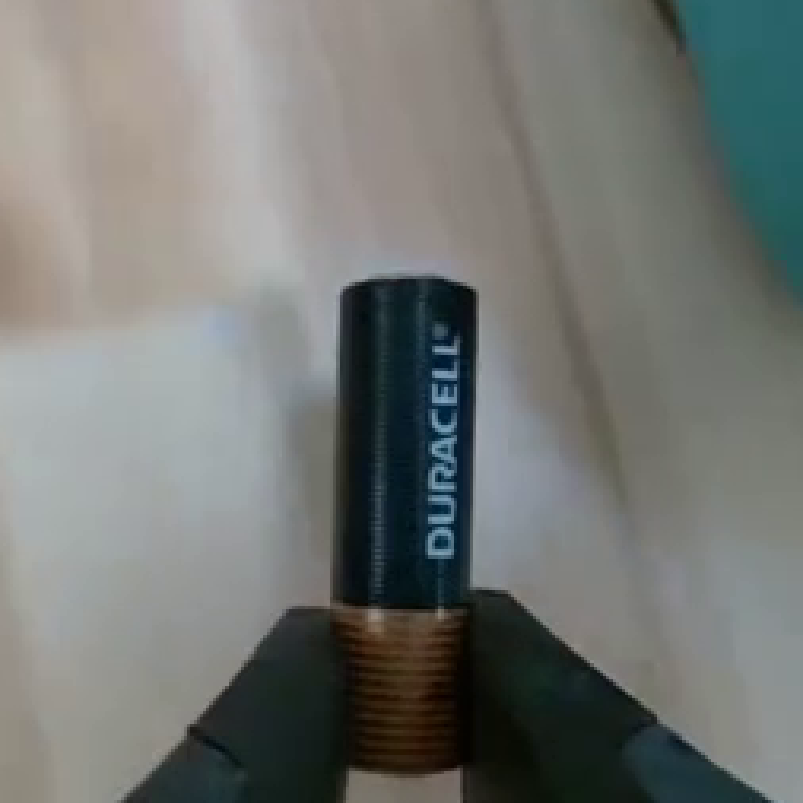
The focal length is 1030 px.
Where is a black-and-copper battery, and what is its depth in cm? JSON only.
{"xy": [404, 312], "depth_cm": 9.6}
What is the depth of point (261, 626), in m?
0.13
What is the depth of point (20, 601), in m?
0.13
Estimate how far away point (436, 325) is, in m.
0.10
